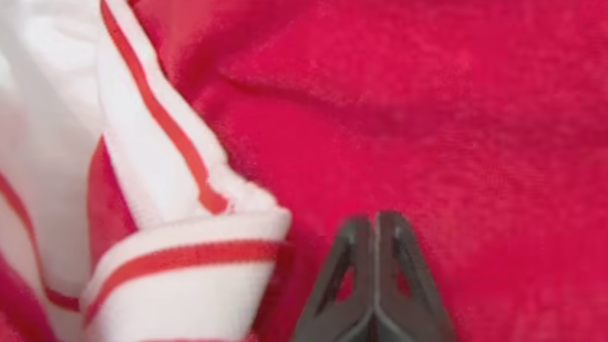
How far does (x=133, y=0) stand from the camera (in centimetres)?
14.5

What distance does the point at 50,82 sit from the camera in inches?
5.49

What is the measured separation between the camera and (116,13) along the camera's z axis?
136mm

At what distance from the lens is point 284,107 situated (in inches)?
4.80

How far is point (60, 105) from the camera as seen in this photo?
13.7 cm

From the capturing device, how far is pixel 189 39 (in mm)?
130

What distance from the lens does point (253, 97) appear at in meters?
0.126

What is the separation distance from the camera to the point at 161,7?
136mm
